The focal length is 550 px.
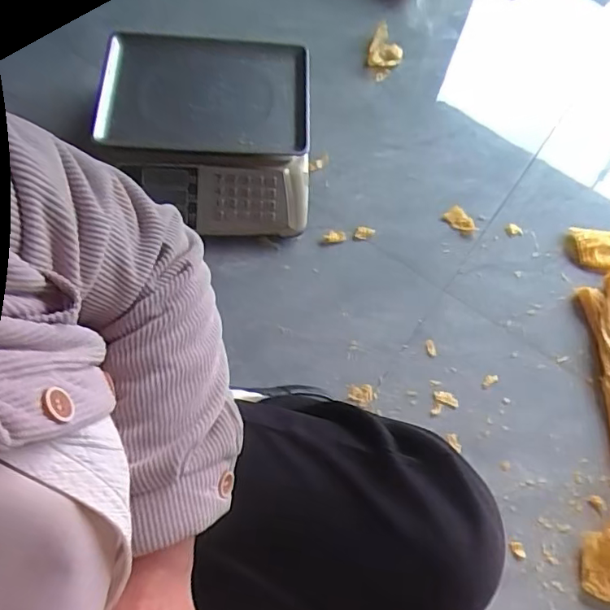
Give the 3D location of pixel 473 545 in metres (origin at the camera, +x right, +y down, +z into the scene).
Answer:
(0.115, 0.164, 0.376)

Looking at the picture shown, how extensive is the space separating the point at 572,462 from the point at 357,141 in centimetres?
67.6

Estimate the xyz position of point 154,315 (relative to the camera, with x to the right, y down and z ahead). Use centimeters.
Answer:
(-9.9, 0.7, 36.1)

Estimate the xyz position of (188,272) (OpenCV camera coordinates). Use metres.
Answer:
(-0.079, -0.022, 0.372)

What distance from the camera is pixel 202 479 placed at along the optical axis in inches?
14.06

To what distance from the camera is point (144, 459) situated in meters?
0.343

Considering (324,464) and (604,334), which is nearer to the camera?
(324,464)

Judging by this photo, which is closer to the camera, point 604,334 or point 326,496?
point 326,496

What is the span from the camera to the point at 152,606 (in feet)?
1.089

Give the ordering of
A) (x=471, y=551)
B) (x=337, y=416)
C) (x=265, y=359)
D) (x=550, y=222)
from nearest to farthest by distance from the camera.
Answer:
(x=471, y=551)
(x=337, y=416)
(x=265, y=359)
(x=550, y=222)

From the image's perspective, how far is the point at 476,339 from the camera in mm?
888

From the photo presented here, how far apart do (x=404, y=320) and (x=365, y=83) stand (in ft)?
1.607

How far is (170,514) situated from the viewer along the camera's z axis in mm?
339

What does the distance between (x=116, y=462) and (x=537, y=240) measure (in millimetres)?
862

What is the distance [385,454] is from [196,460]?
13.5 centimetres

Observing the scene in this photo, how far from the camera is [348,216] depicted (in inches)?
38.57

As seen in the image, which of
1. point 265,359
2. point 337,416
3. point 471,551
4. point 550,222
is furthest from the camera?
point 550,222

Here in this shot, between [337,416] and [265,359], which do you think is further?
[265,359]

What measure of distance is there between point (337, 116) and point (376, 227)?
0.308m

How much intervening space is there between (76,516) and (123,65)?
33.38 inches

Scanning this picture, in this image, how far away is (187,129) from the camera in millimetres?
907

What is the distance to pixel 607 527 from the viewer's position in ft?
2.450

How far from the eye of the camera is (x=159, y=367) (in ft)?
1.174
